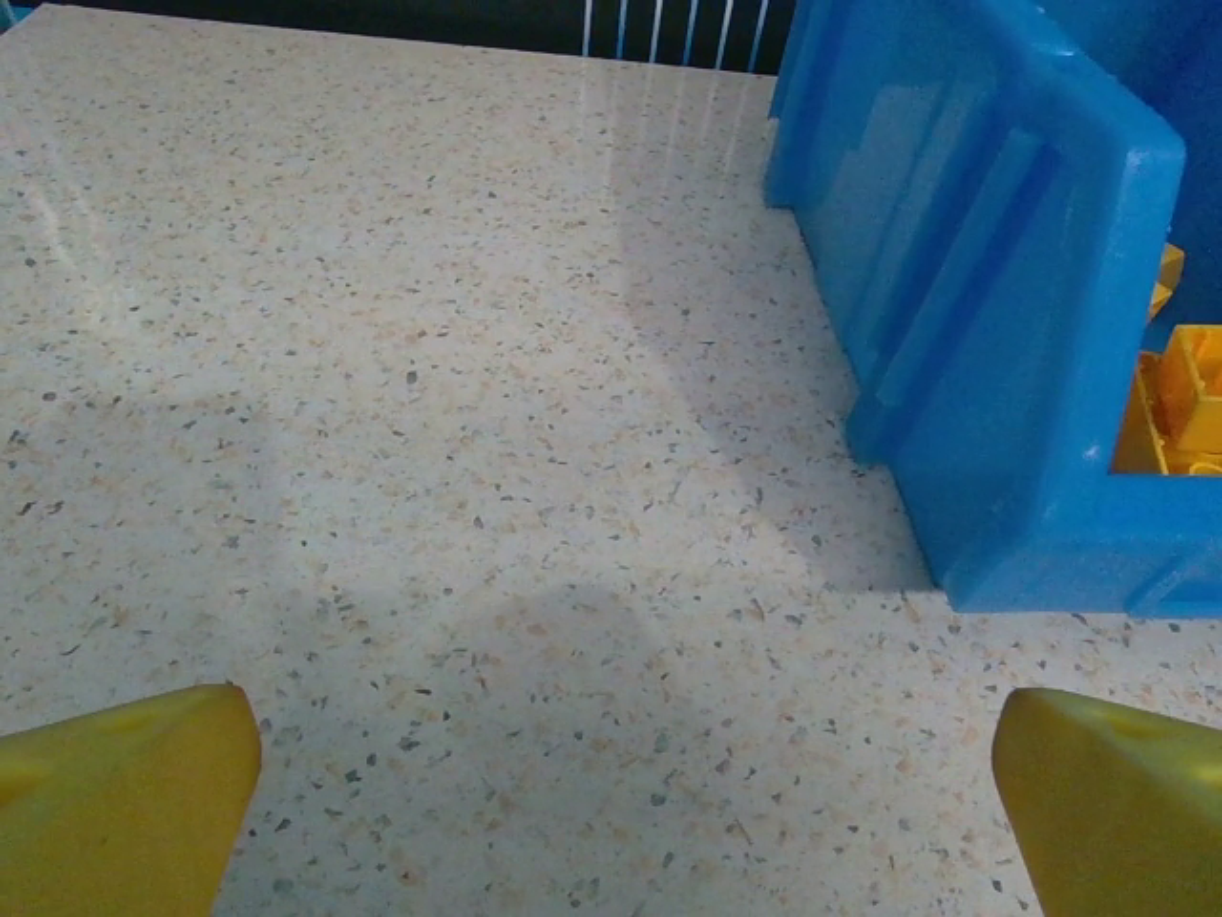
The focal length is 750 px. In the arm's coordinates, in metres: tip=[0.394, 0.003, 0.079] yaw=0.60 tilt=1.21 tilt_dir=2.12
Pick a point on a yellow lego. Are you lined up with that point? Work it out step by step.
Yellow lego: pixel (1182, 392)
Where the gripper would land if it went straight down: (580, 868)
Offset right in the picture ~ 0.155 m
Offset up in the picture ~ 0.111 m
Picture right, in the arm's axes = (cos(yaw), sin(yaw)) = (cos(0.60), sin(0.60)) = (0.825, 0.565)
Picture up, in the arm's axes = (-sin(yaw), cos(yaw)) = (-0.565, 0.825)
Move = offset right * picture right + offset up * picture up = 0.155 * (0.825, 0.565) + 0.111 * (-0.565, 0.825) = (0.065, 0.179) m
New position = tip + move = (0.394, 0.003) + (0.065, 0.179) = (0.459, 0.182) m
Length of the move = sqrt(0.065**2 + 0.179**2) = 0.190 m
Lined up (within 0.02 m)? 0.190 >= 0.02, so no
